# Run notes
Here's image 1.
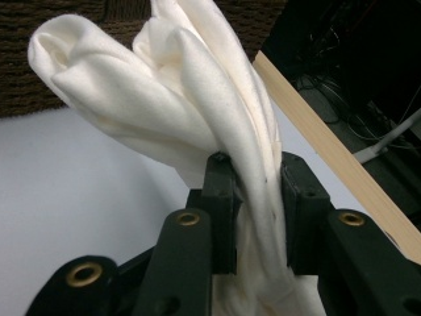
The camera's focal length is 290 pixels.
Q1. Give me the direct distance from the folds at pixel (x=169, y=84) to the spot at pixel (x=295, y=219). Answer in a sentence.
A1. The segment joining the folds at pixel (x=169, y=84) and the spot at pixel (x=295, y=219) has a length of 58 millimetres.

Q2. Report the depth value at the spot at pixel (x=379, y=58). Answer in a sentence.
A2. By my estimate, the spot at pixel (x=379, y=58) is 1455 millimetres from the camera.

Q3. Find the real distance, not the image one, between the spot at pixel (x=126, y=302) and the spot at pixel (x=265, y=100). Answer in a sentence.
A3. A string stretched from the spot at pixel (x=126, y=302) to the spot at pixel (x=265, y=100) would measure 79 millimetres.

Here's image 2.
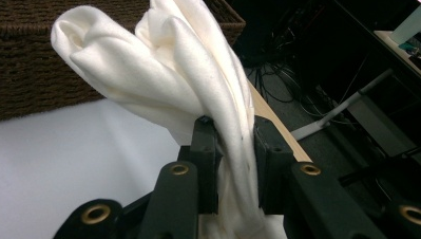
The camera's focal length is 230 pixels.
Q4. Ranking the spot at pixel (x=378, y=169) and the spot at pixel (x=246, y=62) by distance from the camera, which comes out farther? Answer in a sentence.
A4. Ranking the spot at pixel (x=378, y=169) and the spot at pixel (x=246, y=62) by depth, the farther comes out as the spot at pixel (x=246, y=62).

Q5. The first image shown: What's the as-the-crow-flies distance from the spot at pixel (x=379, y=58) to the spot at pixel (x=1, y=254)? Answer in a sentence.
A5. The direct distance between the spot at pixel (x=379, y=58) and the spot at pixel (x=1, y=254) works out to 1735 millimetres.

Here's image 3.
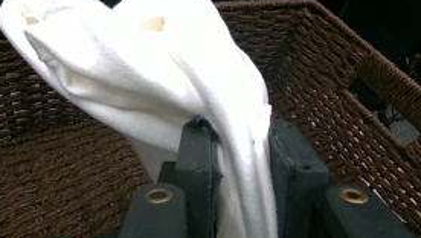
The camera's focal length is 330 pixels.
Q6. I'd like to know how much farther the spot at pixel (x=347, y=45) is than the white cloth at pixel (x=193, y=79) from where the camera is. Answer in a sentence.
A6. Taking the white cloth at pixel (x=193, y=79) as the reference, the spot at pixel (x=347, y=45) is farther away by 232 millimetres.

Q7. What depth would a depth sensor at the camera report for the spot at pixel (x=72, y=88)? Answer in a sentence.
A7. The range from the camera to the spot at pixel (x=72, y=88) is 105 millimetres.

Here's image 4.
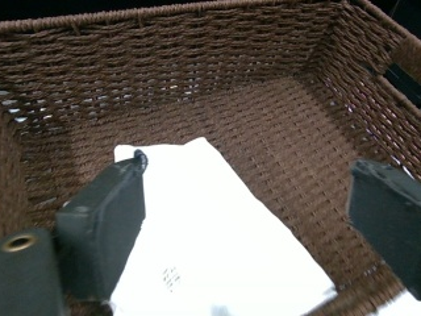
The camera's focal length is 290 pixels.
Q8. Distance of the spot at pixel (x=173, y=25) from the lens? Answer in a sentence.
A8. The estimated depth of the spot at pixel (x=173, y=25) from the camera is 262 millimetres.

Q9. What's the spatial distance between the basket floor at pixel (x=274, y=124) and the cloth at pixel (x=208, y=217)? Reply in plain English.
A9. Straight-line distance, the basket floor at pixel (x=274, y=124) to the cloth at pixel (x=208, y=217): 145 millimetres.

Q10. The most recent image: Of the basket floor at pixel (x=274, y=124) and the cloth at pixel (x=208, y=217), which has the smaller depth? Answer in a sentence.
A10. Of the cloth at pixel (x=208, y=217) and the basket floor at pixel (x=274, y=124), the one nearer the lens is the cloth.

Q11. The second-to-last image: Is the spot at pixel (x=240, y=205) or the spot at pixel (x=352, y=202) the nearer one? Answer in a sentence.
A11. Between the spot at pixel (x=240, y=205) and the spot at pixel (x=352, y=202), the one that comes first in depth is the spot at pixel (x=352, y=202).

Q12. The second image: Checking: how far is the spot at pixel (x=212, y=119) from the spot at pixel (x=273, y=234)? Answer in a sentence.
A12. The 3D distance between the spot at pixel (x=212, y=119) and the spot at pixel (x=273, y=234) comes to 52 millimetres.

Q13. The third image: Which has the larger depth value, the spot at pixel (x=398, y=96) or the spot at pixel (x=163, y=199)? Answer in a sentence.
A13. Checking the spot at pixel (x=398, y=96) against the spot at pixel (x=163, y=199), the farther from the camera turns out to be the spot at pixel (x=398, y=96).

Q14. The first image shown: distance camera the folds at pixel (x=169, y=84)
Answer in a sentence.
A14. The folds at pixel (x=169, y=84) appear at a camera distance of 96 millimetres.

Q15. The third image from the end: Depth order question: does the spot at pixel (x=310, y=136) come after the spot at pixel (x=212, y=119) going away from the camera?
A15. yes

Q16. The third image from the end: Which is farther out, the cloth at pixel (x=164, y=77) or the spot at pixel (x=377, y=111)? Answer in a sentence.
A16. Of the two, the cloth at pixel (x=164, y=77) and the spot at pixel (x=377, y=111), the farther is the spot at pixel (x=377, y=111).

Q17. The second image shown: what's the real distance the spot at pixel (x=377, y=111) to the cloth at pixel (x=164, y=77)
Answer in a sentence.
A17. From the spot at pixel (x=377, y=111) to the cloth at pixel (x=164, y=77) it is 1630 millimetres.

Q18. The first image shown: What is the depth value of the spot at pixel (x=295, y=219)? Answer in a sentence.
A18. The estimated depth of the spot at pixel (x=295, y=219) from the camera is 77 millimetres.

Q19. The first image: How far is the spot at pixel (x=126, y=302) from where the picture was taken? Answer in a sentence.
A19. Looking through the camera, the spot at pixel (x=126, y=302) is about 62 millimetres away.

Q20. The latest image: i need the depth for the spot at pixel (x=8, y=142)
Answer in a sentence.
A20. From where the picture was taken, the spot at pixel (x=8, y=142) is about 246 millimetres away.

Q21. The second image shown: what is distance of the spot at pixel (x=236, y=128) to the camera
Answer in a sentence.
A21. Along the camera's viewing axis, the spot at pixel (x=236, y=128) is 92 millimetres out.

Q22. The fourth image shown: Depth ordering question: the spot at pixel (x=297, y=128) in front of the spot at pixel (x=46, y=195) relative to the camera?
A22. no

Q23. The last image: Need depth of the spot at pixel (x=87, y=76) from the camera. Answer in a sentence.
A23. In camera coordinates, the spot at pixel (x=87, y=76) has a depth of 265 millimetres.

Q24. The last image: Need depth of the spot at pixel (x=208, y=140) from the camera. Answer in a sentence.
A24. Looking through the camera, the spot at pixel (x=208, y=140) is about 313 millimetres away.

